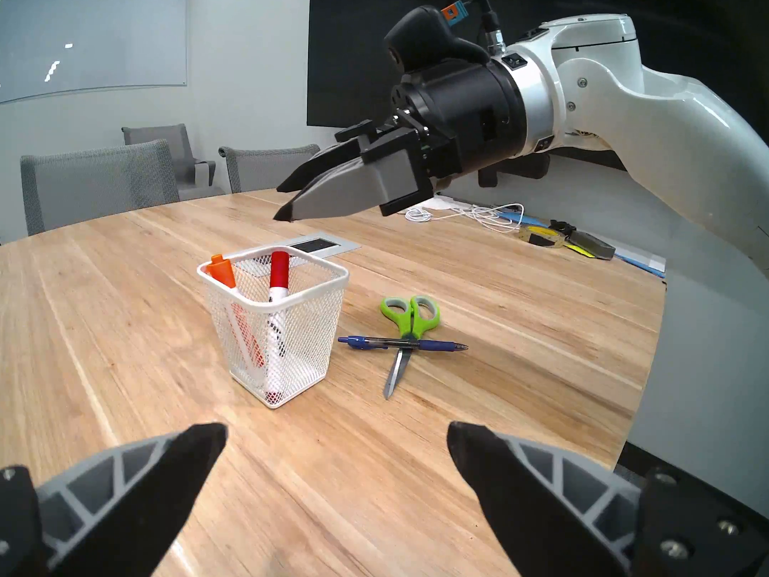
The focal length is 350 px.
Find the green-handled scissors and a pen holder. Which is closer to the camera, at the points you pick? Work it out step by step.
Green-handled scissors: pixel (404, 314), depth ≈ 43.4 cm
Pen holder: pixel (277, 344), depth ≈ 25.4 cm
Compare the depths: 25.4 < 43.4
Closer to the camera: pen holder
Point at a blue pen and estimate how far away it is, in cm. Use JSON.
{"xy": [359, 342], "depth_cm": 37.4}
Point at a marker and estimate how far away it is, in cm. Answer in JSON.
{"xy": [280, 258], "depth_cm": 31.7}
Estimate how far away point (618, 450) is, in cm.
27.3
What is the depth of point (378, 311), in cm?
46.1
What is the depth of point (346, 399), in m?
0.315
